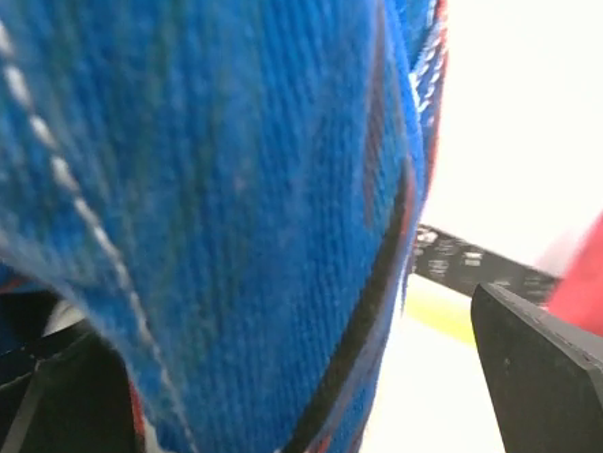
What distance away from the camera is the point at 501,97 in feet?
1.951

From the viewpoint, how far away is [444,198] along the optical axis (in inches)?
27.59

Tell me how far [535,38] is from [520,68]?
34 mm

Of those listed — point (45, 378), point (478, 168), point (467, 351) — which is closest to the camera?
point (45, 378)

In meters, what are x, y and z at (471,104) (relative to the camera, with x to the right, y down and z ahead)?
(0.198, -0.143, 0.615)

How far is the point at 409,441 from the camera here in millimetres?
471

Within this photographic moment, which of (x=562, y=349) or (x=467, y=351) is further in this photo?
(x=467, y=351)

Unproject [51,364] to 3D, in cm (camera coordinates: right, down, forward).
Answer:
(-4.2, 2.3, 9.2)

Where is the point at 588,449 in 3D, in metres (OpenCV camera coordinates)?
(0.046, 0.036, 0.082)

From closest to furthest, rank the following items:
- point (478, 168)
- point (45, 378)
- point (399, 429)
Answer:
point (45, 378)
point (399, 429)
point (478, 168)

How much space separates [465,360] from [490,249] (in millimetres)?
210

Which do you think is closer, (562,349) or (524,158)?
(562,349)

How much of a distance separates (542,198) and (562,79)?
0.486 ft

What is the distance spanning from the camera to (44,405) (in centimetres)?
8.7

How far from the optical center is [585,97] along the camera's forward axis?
0.555m

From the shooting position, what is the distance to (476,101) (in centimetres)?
61.0

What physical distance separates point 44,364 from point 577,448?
0.090 meters

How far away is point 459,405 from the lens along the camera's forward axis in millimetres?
507

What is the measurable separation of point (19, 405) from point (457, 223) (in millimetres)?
680

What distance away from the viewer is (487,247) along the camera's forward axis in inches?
27.96

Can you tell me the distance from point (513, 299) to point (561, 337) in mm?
27

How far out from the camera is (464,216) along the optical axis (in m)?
0.701

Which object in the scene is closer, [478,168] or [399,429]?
[399,429]
